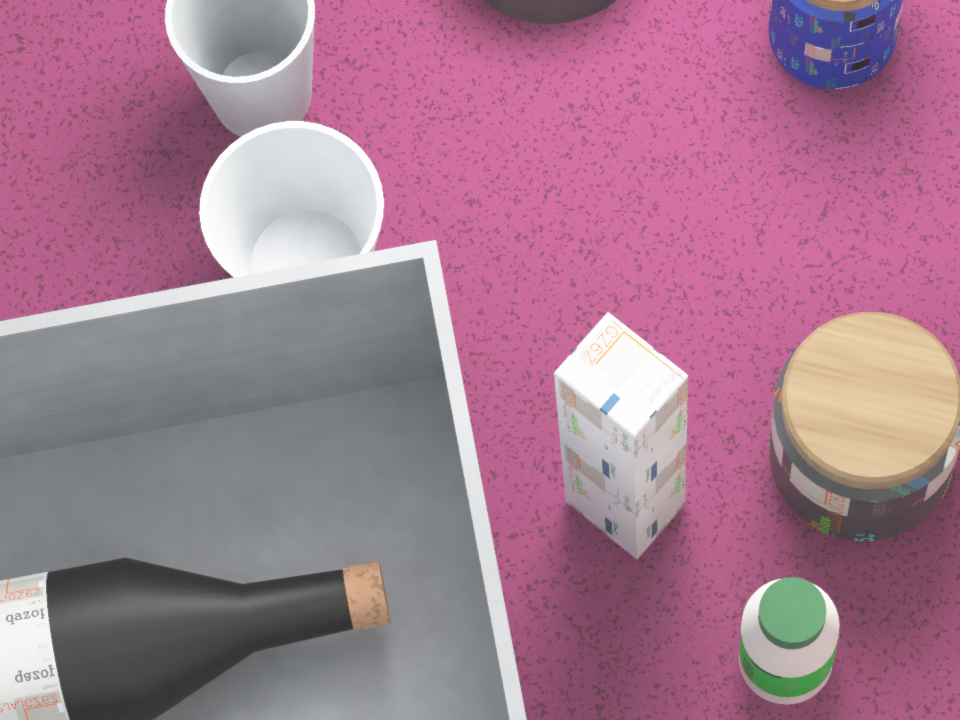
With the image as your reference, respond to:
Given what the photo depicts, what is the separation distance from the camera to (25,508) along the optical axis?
1704mm

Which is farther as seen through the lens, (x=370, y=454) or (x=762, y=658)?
(x=370, y=454)

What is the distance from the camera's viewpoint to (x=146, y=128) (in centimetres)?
176.7

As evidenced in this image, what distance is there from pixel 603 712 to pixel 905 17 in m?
0.38

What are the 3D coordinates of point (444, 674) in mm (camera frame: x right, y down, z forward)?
(-17, 148, 1668)

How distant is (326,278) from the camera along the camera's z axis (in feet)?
5.12

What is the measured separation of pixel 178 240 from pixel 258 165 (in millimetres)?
74

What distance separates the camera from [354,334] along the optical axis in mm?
1636

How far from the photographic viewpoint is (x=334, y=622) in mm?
1631

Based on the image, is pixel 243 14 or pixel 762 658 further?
pixel 243 14

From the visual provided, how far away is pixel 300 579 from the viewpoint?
163.6 cm

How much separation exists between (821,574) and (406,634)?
198 mm

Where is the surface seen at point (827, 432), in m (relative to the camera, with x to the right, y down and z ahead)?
(0.157, 0.033, 1.601)

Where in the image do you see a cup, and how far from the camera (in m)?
(247, 52), 1.771 m

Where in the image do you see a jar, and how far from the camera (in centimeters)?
(866, 426), 160.1 centimeters

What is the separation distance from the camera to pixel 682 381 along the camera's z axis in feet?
4.93

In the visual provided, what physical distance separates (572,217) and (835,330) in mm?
179

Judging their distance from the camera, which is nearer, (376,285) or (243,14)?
(376,285)

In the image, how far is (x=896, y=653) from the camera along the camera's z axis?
1664 mm
